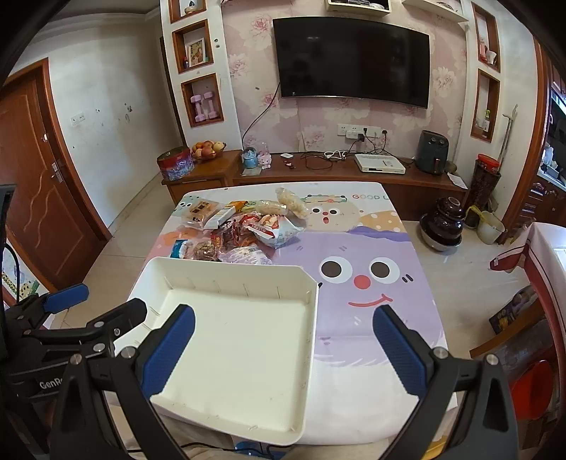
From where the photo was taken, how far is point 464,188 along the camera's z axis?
1140mm

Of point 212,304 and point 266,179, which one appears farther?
point 266,179

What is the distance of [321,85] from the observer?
1157mm

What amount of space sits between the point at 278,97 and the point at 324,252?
1.365m

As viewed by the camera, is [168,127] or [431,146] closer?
[431,146]

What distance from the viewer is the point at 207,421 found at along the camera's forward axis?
0.226 metres

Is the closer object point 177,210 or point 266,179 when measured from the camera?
point 177,210

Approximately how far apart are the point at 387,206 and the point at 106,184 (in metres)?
2.453

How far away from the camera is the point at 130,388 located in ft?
0.152

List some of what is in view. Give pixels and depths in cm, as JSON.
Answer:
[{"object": "dark pot", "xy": [442, 223], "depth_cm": 113.1}, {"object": "table", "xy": [371, 255], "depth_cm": 43.1}]

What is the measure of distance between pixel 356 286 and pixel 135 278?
1551 millimetres

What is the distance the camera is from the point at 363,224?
1.643 ft

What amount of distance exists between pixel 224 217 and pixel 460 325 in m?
1.299

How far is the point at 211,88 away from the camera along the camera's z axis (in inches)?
48.60

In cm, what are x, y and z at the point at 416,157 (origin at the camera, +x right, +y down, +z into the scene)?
(102.7, -66.7, 134.6)

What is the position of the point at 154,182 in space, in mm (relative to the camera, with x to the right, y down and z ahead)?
(-1692, -800, 2381)

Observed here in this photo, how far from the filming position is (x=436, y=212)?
1.185 m

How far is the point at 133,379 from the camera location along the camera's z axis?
0.051 metres
